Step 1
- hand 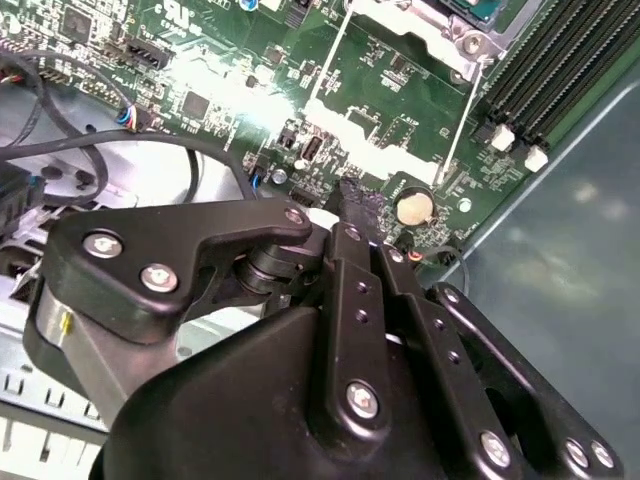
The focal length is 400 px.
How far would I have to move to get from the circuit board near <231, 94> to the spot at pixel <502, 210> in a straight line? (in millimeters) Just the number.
151
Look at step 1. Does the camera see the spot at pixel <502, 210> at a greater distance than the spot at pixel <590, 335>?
yep
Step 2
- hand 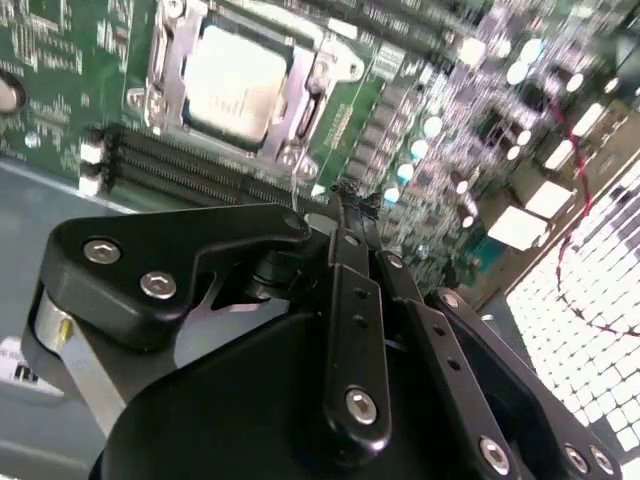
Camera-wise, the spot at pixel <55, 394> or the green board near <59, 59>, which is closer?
spot at pixel <55, 394>
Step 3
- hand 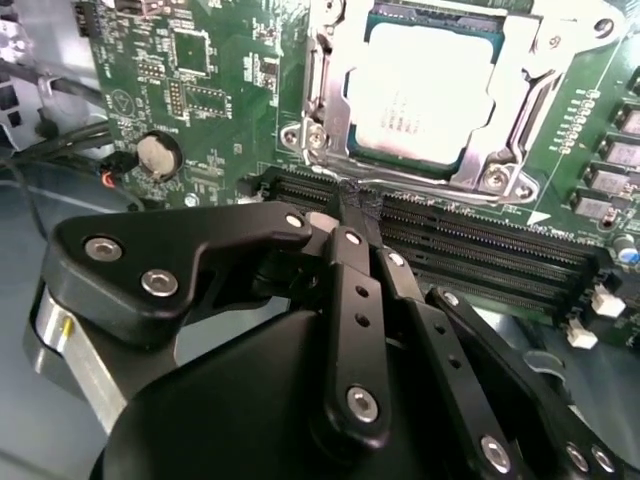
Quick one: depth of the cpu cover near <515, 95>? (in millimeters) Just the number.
126
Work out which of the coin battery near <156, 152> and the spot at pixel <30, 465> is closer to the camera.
spot at pixel <30, 465>
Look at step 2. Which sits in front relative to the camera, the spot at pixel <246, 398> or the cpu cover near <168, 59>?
spot at pixel <246, 398>
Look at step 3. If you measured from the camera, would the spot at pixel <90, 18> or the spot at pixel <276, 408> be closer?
spot at pixel <276, 408>
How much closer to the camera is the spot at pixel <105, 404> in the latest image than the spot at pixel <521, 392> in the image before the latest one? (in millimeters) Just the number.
26
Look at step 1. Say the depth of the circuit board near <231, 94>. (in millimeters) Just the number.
188
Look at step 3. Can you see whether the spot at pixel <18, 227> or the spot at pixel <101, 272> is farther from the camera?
spot at pixel <18, 227>
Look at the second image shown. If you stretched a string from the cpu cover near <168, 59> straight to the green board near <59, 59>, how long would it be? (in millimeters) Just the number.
58
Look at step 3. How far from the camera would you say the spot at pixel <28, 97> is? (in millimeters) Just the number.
215
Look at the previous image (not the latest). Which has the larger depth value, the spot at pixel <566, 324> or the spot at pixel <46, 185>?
spot at pixel <46, 185>
